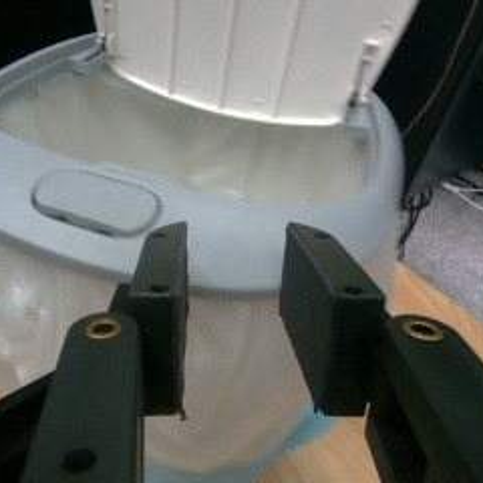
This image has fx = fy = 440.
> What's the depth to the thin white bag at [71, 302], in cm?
Around 14.2 cm.
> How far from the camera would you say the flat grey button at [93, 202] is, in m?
Around 0.136 m.
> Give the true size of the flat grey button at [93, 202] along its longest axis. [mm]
around 41 mm
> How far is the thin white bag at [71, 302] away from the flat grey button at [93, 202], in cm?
About 3.4 cm apart.
